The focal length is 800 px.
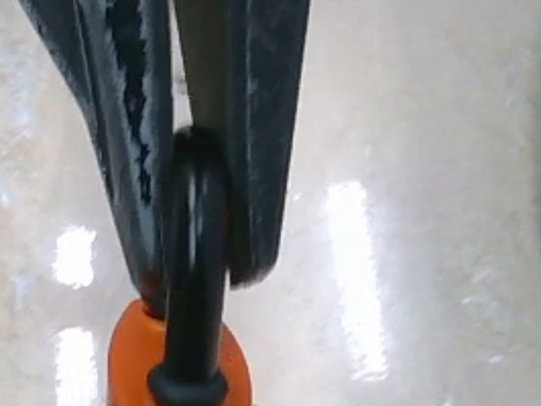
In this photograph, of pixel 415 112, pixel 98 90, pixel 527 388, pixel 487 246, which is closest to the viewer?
pixel 98 90

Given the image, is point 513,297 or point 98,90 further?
point 513,297

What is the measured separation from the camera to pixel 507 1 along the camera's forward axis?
451mm

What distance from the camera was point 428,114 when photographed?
425mm

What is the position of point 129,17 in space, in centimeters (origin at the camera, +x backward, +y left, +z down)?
(-8.9, 1.5, -2.0)

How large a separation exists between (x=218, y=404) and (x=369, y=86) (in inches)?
13.67

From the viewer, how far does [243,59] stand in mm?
95

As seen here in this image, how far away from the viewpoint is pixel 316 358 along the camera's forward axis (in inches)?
14.72

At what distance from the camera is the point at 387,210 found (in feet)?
1.325

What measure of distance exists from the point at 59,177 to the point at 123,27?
34.2 cm

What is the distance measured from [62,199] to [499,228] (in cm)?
21.8

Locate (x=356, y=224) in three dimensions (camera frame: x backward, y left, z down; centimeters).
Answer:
(-40.1, -4.1, 1.1)

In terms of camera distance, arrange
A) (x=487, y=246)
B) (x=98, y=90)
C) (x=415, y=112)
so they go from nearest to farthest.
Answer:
(x=98, y=90)
(x=487, y=246)
(x=415, y=112)

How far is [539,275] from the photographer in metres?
0.388

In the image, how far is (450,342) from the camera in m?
0.375

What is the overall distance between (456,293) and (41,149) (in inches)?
8.83

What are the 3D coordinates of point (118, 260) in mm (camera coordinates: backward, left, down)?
(-397, 76, 29)

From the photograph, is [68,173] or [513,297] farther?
[68,173]

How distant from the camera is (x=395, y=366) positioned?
37.1 centimetres

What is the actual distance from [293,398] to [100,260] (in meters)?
0.119

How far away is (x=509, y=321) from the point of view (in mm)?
379
